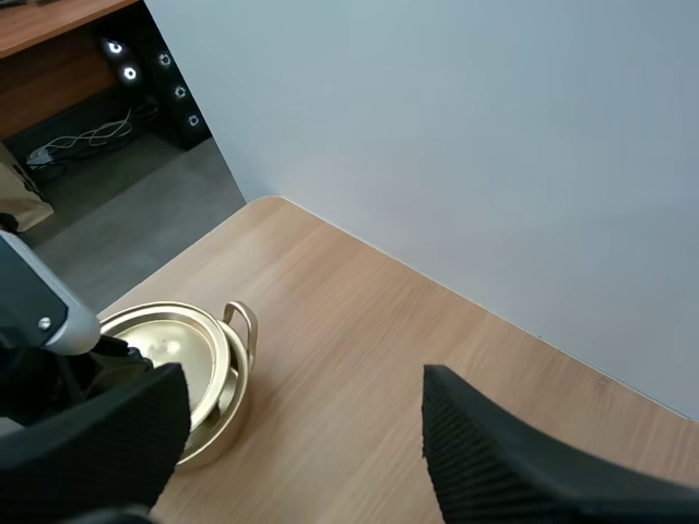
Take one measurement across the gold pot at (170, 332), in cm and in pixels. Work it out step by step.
Physical size ~ 15.5 cm
Edge pixels: (166, 303), (238, 432)
Size in pixels = sqrt((238 - 166)**2 + (432 - 303)**2) = 148 px
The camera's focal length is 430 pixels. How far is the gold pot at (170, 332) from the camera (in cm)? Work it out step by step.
Distance = focal length * physical size / size in pixels = 430 * 15.5 / 148 = 45.0 cm
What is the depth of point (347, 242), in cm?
61.3
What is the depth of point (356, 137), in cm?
46.1
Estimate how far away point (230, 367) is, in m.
0.410
